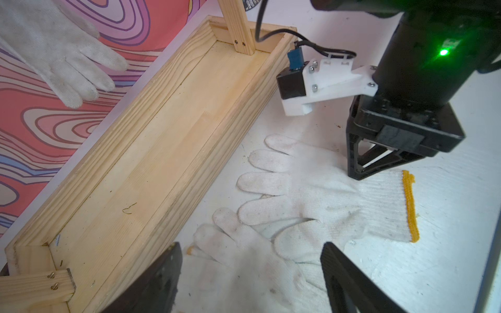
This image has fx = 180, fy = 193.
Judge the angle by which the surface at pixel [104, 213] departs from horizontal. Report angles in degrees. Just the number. 1
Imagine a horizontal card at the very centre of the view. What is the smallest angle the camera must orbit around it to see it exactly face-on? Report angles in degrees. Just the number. 30
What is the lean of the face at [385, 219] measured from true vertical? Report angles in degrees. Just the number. 89
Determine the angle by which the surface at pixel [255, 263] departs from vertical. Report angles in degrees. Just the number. 88
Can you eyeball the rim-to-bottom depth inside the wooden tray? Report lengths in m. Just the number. 0.047
